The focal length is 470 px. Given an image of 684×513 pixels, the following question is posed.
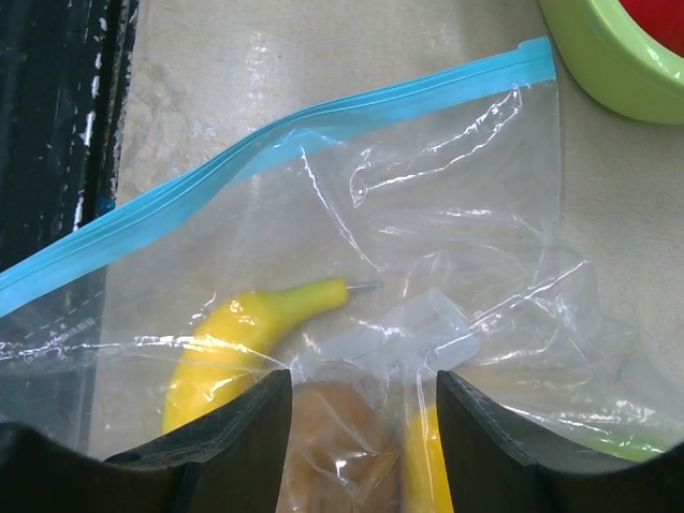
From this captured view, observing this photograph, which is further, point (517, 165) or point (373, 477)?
point (517, 165)

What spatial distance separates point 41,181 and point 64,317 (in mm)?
71

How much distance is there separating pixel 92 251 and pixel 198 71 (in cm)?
11.6

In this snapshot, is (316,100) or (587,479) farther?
(316,100)

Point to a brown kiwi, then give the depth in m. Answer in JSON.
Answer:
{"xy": [347, 439], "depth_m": 0.189}

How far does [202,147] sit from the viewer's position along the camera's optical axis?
0.244 metres

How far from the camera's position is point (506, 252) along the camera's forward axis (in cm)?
22.0

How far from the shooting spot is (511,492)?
0.067 meters

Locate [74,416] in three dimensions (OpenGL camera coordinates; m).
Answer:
(-0.133, -0.080, -0.237)

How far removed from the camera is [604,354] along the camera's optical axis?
0.210 meters

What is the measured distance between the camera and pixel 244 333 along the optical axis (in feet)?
0.690

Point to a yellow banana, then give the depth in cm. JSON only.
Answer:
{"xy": [241, 333], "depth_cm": 21.0}

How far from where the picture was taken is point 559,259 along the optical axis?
217 millimetres

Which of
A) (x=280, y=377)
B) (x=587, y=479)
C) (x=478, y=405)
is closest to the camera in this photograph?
(x=587, y=479)

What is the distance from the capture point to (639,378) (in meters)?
0.207

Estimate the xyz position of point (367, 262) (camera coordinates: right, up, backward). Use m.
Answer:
(0.013, -0.003, -0.228)

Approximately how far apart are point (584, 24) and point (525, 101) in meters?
0.060

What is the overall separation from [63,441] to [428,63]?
0.857 ft

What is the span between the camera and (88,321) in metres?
0.241
